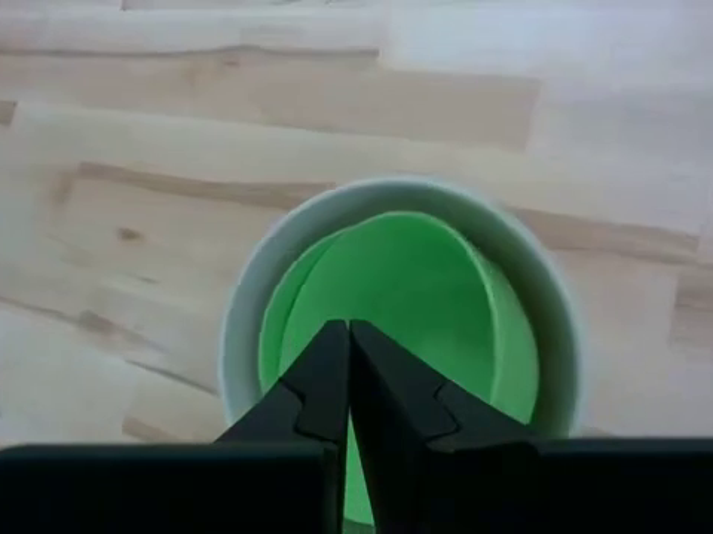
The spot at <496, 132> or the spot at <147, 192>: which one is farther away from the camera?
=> The spot at <147, 192> sits farther back.
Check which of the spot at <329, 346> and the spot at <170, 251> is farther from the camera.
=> The spot at <170, 251> is the farther one.
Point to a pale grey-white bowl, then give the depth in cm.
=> <236, 347>, 22.0 cm
